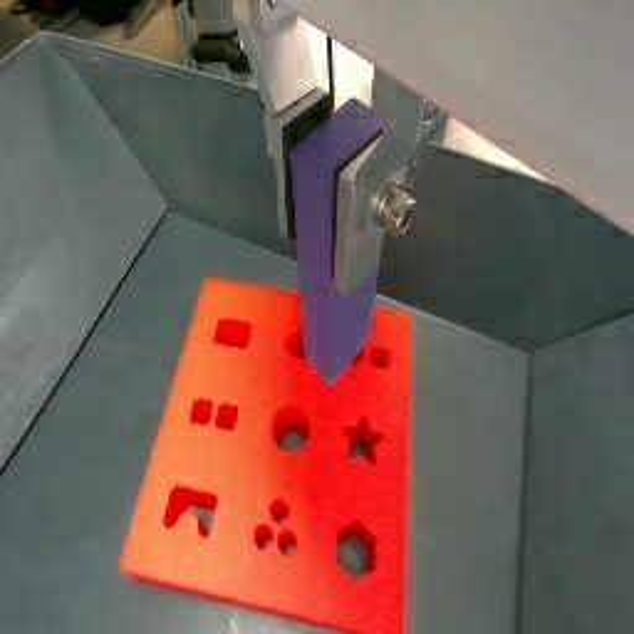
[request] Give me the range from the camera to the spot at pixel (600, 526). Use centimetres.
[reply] 31.8
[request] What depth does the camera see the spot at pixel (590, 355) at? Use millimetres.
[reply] 391
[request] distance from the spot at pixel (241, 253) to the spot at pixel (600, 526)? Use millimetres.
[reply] 430
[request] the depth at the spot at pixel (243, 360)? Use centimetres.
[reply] 38.9
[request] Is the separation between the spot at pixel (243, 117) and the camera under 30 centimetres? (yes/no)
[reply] No
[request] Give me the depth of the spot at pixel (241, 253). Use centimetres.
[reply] 51.2
